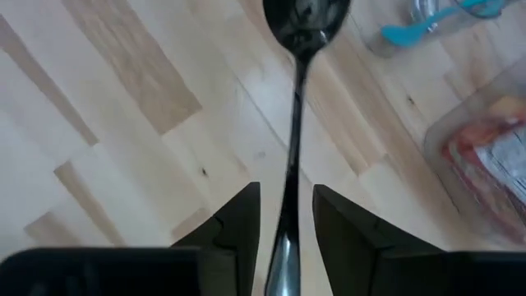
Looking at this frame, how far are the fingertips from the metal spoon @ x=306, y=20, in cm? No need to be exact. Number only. 7
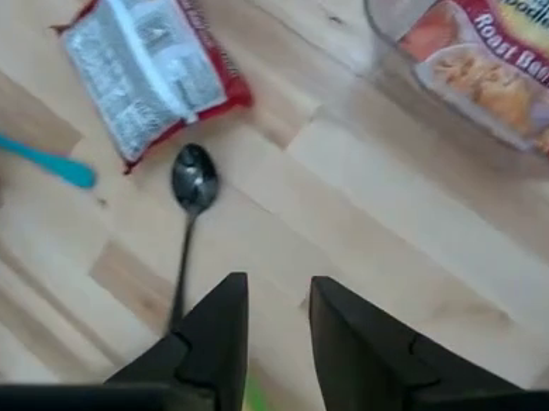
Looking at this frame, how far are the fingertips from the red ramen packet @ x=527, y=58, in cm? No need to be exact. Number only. 25
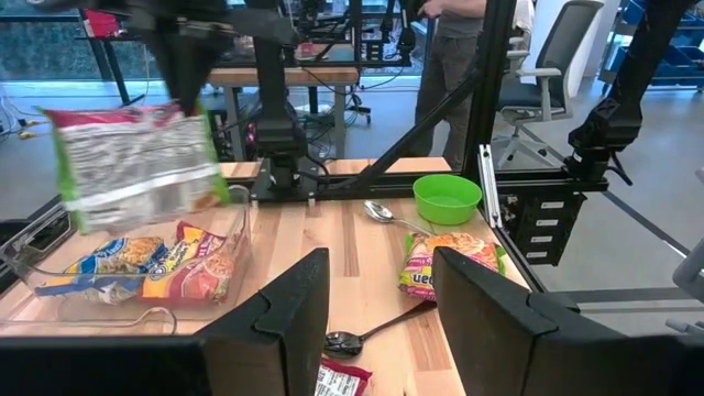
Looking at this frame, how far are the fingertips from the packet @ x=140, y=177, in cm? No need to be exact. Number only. 25
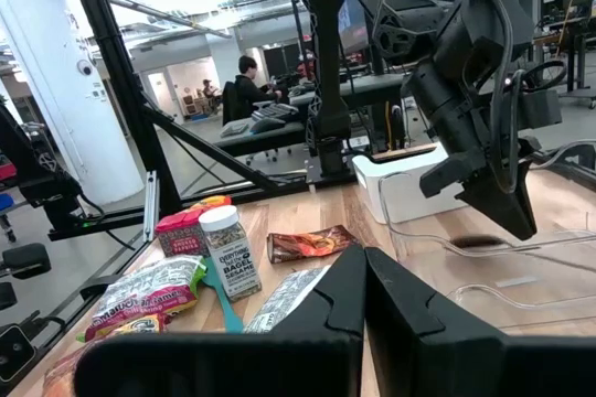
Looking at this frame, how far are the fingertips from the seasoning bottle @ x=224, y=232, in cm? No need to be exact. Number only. 33
